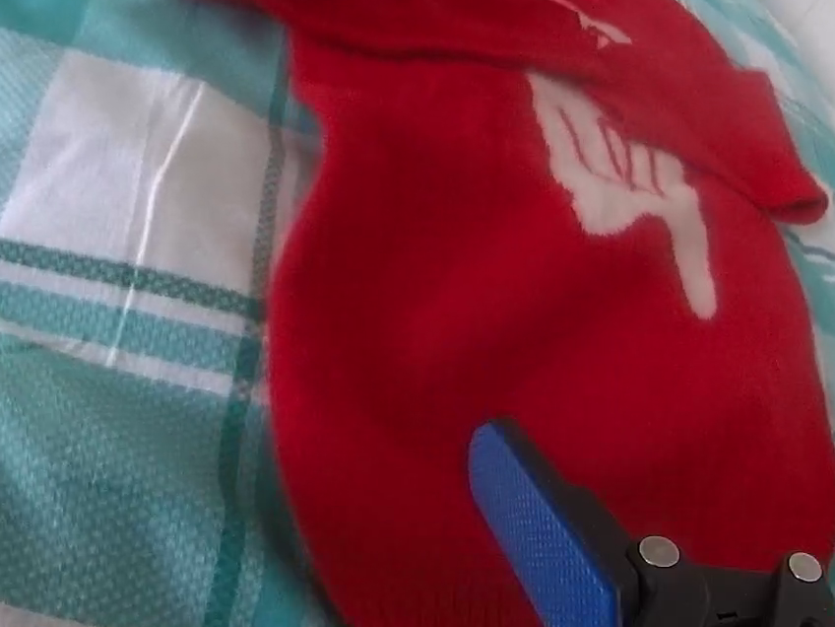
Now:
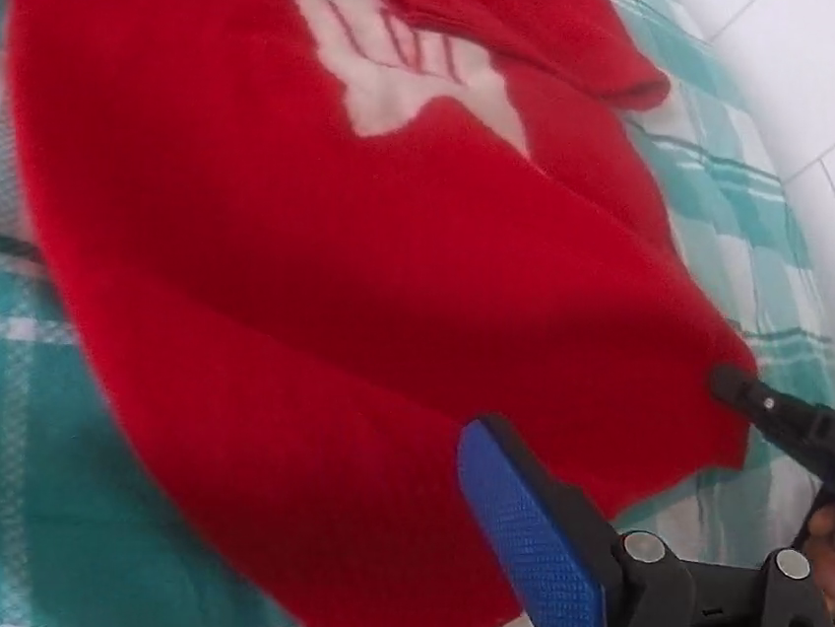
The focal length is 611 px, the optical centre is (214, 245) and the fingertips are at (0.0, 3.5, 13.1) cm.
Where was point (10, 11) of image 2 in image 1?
[292, 89]
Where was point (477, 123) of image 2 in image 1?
[673, 239]
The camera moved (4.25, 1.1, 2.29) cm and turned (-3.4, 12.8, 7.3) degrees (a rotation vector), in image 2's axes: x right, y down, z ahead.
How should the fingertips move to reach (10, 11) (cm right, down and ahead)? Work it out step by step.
Same point in image 1: (292, 89)
Lens distortion: too large to triangulate
Estimated depth: about 18.8 cm
Right of the camera: about -6.9 cm
Down from the camera: about -7.9 cm
From the fingertips = (right, down, depth) - fingertips = (-6.9, -7.9, 18.8) - (0.0, 3.5, 13.1) = (-6.9, -11.4, 5.7) cm
Is that point where the fingertips would close? no
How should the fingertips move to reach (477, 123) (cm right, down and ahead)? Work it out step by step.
Same point in image 1: (673, 239)
Lens distortion: large, but it mostly cancels out here
Corrected for the turn = (673, 239) rotated by (3.4, -12.8, -7.3) degrees = (483, 162)
Disparity in y = 162 - 123 = 39 px
Pixels from centre = 162 - 245 = -83 px
Depth = (focal length * move down - pixels from centre * move ahead) / disparity = (611 * 1.1 - (-83) * 2.29) / 39 = (672.1 - (-190.07)) / 39 = 862.17 / 39 = 22.1 cm
Right of the camera: about 10.3 cm
Down from the camera: about -4.8 cm
From the fingertips = (right, down, depth) - fingertips = (10.3, -4.8, 22.1) - (0.0, 3.5, 13.1) = (10.3, -8.3, 9.0) cm
Is that point where the fingertips would close? no
